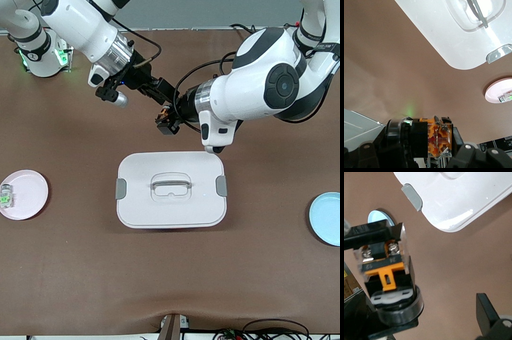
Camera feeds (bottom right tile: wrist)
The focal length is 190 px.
Input: For alignment with the switch seen at (x=386, y=262), would you move the gripper left or right?
Output: left
Input: What distance is the switch seen at (x=386, y=262) from the camera at?
Output: roughly 137 mm
